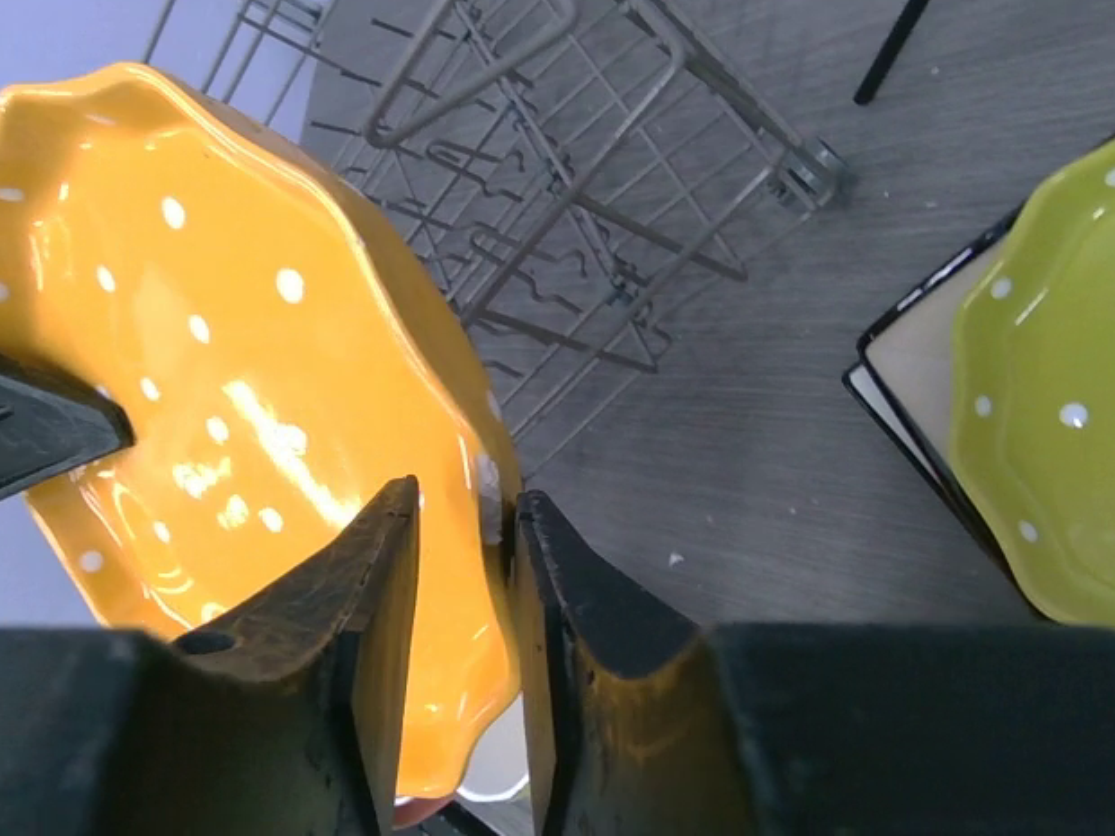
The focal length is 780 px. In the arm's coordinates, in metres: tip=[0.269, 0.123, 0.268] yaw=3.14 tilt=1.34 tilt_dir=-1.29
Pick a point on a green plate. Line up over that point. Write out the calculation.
Green plate: at (1096, 319)
Going straight down, the gripper lands at: (471, 496)
Error right in the image ≈ 0.071 m
Error up in the image ≈ 0.079 m
Image right, in the arm's axes = (cos(yaw), sin(yaw)) = (cos(3.14), sin(3.14)) = (-1.000, 0.002)
Image up, in the arm's axes = (-sin(yaw), cos(yaw)) = (-0.002, -1.000)
Move = error right · image right + error up · image up = 0.071 · (-1.000, 0.002) + 0.079 · (-0.002, -1.000) = (-0.071, -0.079) m
Goal = tip + move = (0.269, 0.123) + (-0.071, -0.079) = (0.198, 0.044) m
Length of the move = √((-0.071)² + (-0.079)²) = 0.106 m
Lined up before the move (within 0.02 m)? 0.106 ≥ 0.02, so no
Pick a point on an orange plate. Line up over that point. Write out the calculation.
Orange plate: at (186, 270)
Going straight down, the gripper lands at: (471, 496)
Error right in the image ≈ -0.057 m
Error up in the image ≈ 0.058 m
Image right, in the arm's axes = (cos(yaw), sin(yaw)) = (cos(3.14), sin(3.14)) = (-1.000, 0.002)
Image up, in the arm's axes = (-sin(yaw), cos(yaw)) = (-0.002, -1.000)
Move = error right · image right + error up · image up = -0.057 · (-1.000, 0.002) + 0.058 · (-0.002, -1.000) = (0.057, -0.058) m
Goal = tip + move = (0.269, 0.123) + (0.057, -0.058) = (0.326, 0.065) m
Length of the move = √(0.057² + (-0.058)²) = 0.081 m
Lined up before the move (within 0.02 m)? 0.081 ≥ 0.02, so no
